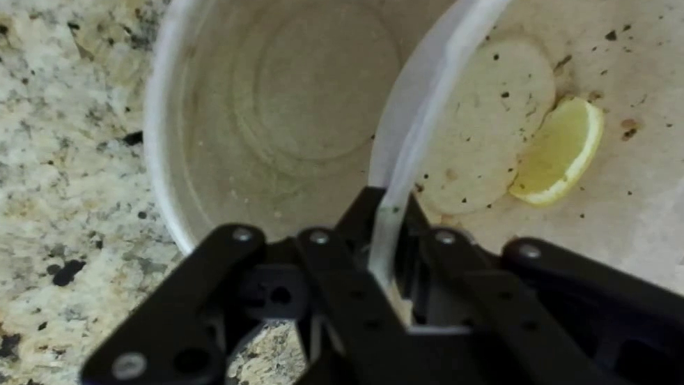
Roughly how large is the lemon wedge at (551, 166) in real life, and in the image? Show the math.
True size ~ 5.4 cm
Opposite edges: (530, 203), (589, 103)
Apparent size = sqrt((589 - 530)**2 + (203 - 103)**2) = 116 px
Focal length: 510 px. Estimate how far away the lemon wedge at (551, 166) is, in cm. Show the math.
Depth = focal length * true size / apparent size = 510 * 5.4 / 116 = 23.7 cm
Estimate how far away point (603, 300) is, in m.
0.10
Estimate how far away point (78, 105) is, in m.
0.23
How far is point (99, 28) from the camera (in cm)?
21.7
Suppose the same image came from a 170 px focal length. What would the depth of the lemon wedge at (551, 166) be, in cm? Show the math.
Depth = focal length * true size / apparent size = 170 * 5.4 / 116 = 7.9 cm
